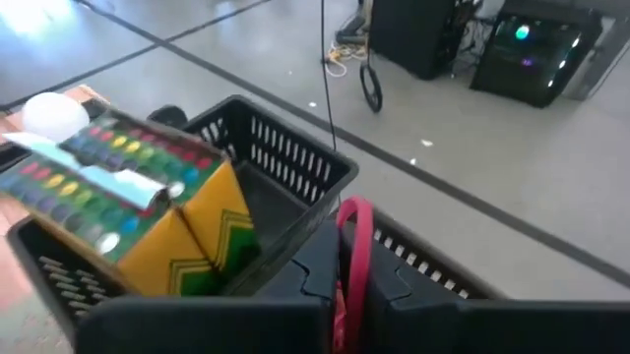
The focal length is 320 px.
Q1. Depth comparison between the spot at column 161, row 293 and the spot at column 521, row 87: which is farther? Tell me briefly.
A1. The spot at column 521, row 87.

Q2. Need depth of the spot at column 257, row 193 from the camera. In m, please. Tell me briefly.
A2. The spot at column 257, row 193 sits about 0.24 meters away.

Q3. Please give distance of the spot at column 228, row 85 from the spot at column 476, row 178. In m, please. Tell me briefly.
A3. 1.67 meters

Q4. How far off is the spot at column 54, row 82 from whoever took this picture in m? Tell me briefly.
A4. Somewhere near 2.28 meters.

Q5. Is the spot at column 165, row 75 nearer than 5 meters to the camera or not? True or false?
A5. true

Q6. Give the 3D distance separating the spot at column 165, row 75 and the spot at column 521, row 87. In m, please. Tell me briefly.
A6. 2.41 meters

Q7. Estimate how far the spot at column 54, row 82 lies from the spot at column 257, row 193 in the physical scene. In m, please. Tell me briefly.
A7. Estimated: 2.82 meters.

